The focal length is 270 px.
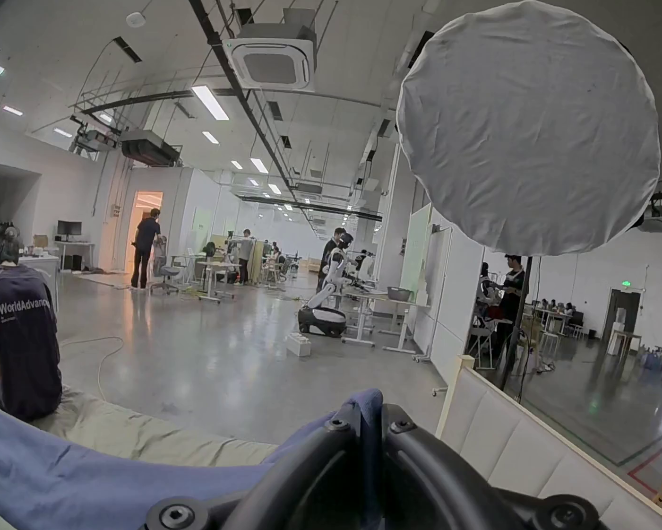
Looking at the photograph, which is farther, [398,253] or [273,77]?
[398,253]

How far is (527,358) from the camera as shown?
9.931 ft

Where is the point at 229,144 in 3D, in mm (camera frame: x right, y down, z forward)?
(-2891, -3342, 6790)

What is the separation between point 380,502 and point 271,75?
375.0 centimetres

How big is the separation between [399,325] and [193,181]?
19.986ft

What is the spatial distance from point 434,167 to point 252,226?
21.660ft

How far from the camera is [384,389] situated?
2.310 meters

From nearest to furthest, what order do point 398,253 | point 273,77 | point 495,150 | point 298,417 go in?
point 495,150, point 298,417, point 273,77, point 398,253

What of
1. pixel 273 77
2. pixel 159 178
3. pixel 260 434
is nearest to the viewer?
pixel 260 434

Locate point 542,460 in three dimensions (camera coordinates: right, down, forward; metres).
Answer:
(0.425, 0.402, 0.328)

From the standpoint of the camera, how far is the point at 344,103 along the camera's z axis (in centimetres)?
568.3

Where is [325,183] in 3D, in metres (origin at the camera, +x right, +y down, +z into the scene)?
(-0.188, -2.308, 7.418)

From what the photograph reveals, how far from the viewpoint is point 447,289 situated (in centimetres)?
291.8

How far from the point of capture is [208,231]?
6.965 metres

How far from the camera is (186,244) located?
20.696 feet

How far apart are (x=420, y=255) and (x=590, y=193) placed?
3.263m

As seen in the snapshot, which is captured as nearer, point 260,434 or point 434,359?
point 260,434

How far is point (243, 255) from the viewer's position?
258.81 inches

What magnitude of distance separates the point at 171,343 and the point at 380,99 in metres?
5.903

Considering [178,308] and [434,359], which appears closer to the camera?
[434,359]

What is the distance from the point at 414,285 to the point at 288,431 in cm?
274.1

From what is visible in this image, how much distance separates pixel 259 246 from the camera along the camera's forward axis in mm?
6684

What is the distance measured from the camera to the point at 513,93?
1.695 feet
